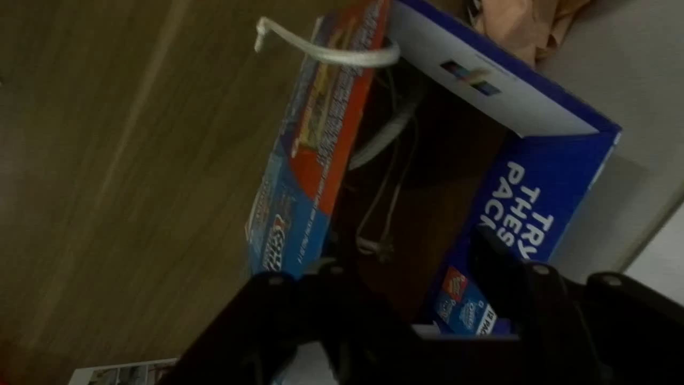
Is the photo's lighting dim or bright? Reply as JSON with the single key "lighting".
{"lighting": "dim"}

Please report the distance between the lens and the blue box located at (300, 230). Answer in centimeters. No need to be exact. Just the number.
24

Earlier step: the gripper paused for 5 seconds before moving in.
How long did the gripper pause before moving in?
5 seconds

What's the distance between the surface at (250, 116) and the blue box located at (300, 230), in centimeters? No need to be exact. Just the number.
21

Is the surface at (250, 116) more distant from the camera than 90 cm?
no

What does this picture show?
A dark gripper is over an open, printed cardboard box with white cord in and over it, resting on a brown wood-look surface.

